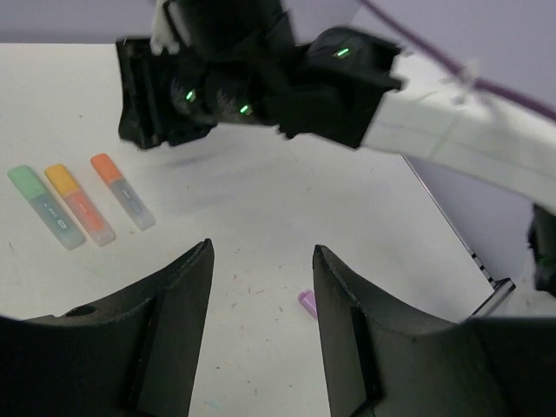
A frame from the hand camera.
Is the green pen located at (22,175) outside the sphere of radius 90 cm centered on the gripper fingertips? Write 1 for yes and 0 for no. 0
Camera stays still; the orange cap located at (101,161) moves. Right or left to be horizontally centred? Right
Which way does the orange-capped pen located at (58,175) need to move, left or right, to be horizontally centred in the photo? Right
